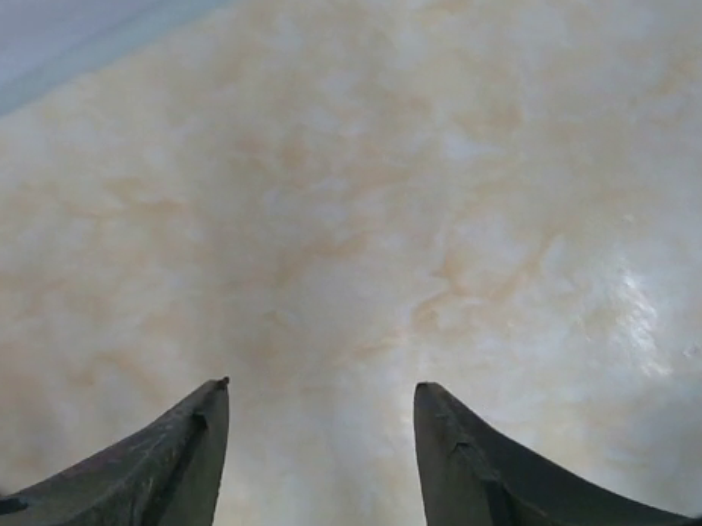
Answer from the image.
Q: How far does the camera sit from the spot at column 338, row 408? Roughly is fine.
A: 31 cm
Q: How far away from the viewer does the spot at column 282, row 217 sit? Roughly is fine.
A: 30 cm
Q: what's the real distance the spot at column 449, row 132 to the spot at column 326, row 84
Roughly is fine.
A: 6 cm
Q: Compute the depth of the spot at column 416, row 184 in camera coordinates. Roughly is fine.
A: 29 cm
